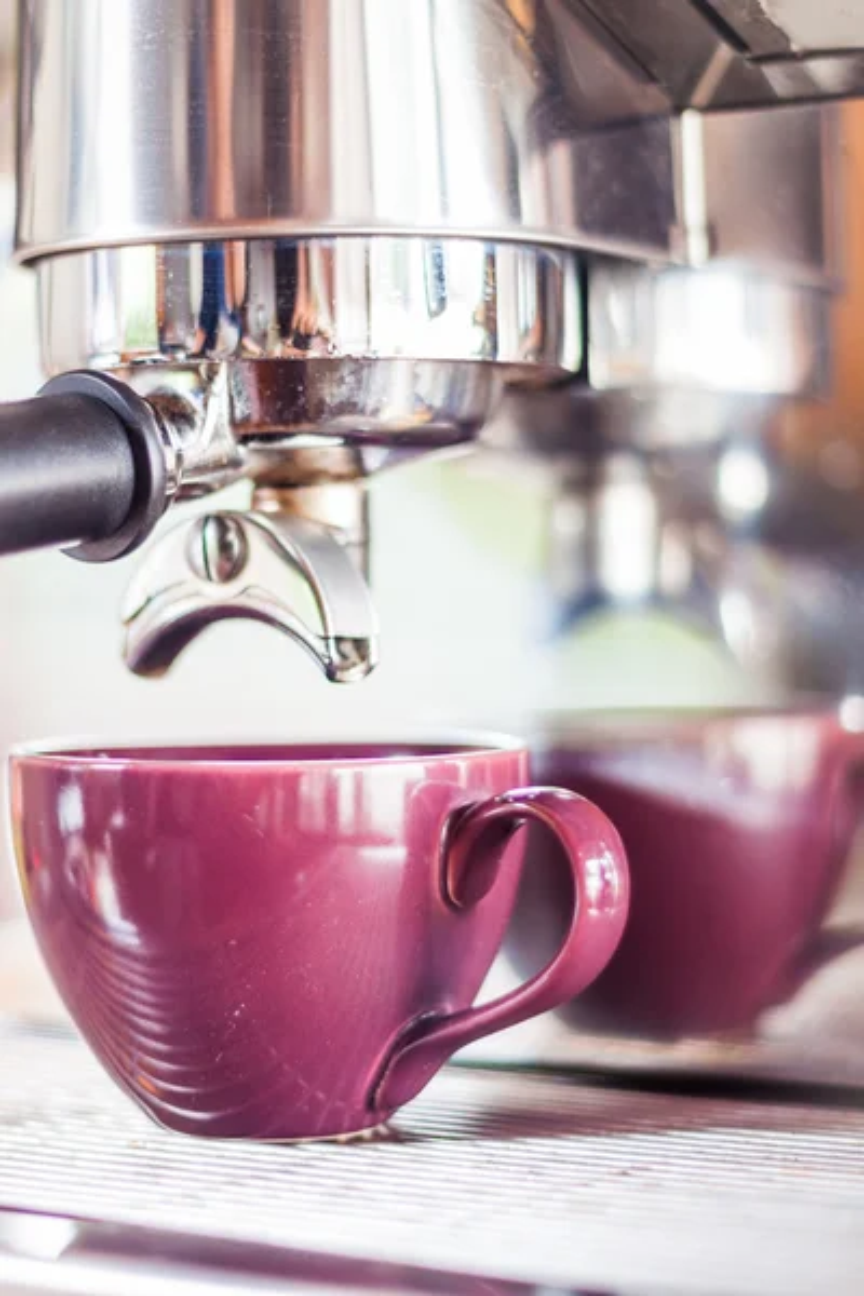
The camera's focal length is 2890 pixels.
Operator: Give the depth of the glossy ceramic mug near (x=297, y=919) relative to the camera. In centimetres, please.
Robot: around 48.7 cm
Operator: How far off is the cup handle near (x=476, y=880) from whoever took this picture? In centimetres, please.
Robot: around 50.0 cm
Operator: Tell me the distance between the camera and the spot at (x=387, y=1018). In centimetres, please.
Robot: around 49.6 cm
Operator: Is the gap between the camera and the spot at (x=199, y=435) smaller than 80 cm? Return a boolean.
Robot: true
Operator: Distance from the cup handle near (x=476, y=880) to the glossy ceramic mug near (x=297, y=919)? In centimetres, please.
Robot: around 3.4 cm
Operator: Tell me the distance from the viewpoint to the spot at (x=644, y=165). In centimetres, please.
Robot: around 53.1 cm
